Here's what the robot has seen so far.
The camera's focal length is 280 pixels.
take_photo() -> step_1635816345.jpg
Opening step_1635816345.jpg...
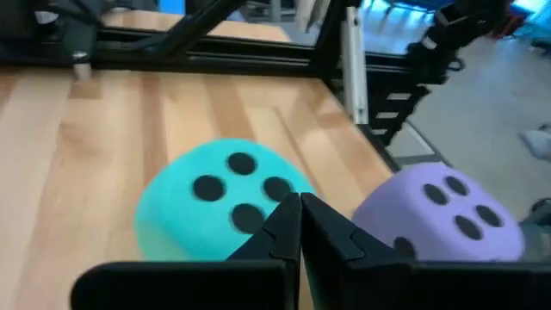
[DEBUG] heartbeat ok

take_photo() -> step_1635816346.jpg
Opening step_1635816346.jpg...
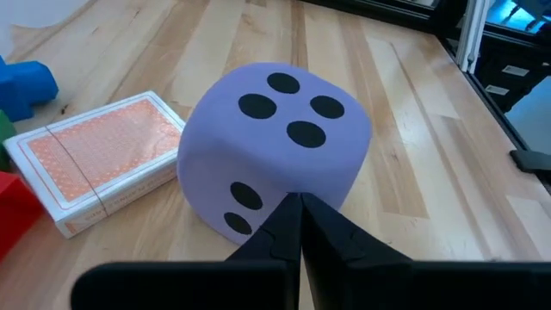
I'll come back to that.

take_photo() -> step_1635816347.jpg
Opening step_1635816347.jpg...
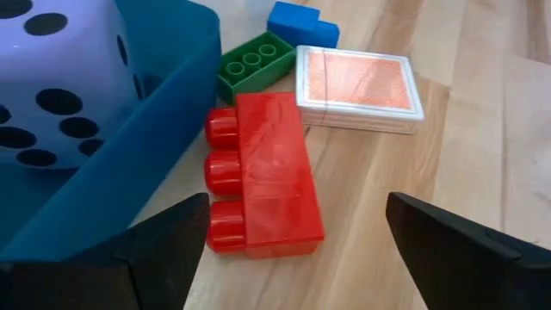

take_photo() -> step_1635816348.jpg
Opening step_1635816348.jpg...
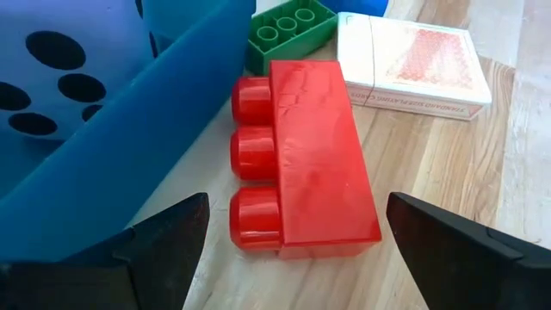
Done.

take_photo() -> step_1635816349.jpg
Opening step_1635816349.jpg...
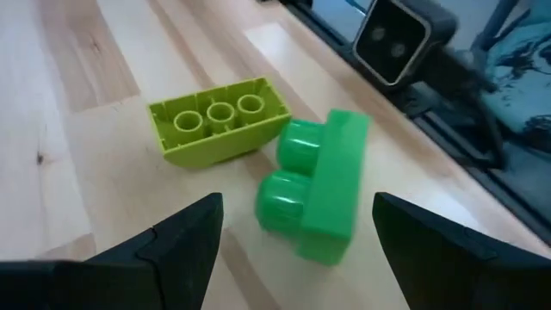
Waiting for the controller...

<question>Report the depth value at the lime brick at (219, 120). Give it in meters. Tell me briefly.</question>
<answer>About 0.129 metres.</answer>
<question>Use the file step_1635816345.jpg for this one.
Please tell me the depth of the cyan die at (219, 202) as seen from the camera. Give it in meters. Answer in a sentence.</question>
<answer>The camera is 0.136 metres from the cyan die at (219, 202).</answer>
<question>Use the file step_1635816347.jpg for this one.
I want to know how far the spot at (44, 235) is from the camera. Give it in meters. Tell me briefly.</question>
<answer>Looks like 0.098 metres.</answer>
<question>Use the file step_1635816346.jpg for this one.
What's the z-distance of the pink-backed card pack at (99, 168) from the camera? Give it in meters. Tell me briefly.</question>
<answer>0.157 metres, roughly.</answer>
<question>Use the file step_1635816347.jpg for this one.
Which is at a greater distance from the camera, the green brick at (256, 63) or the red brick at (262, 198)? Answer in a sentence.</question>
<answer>The green brick lies farther out.</answer>
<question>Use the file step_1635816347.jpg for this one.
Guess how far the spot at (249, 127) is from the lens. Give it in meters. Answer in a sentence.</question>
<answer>I'd estimate 0.163 metres.</answer>
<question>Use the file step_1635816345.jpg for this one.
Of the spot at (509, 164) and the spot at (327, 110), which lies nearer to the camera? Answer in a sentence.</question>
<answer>The spot at (327, 110) is in front.</answer>
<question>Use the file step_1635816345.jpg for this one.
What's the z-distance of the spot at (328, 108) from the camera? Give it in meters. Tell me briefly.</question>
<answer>Roughly 0.380 metres from the viewpoint.</answer>
